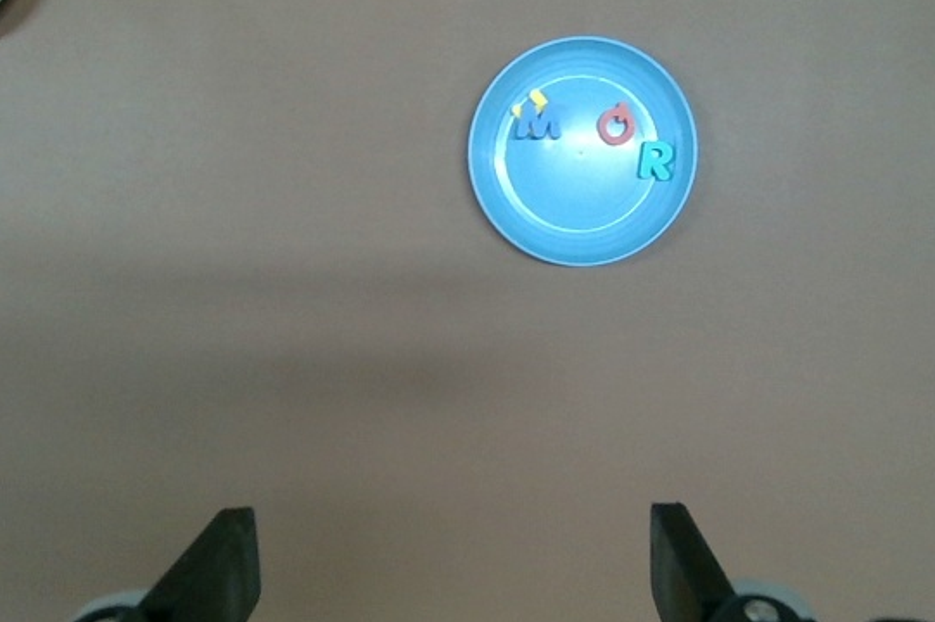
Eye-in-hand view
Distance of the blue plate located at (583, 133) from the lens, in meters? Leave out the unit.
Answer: 0.595
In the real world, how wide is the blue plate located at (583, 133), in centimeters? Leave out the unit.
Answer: 19.7
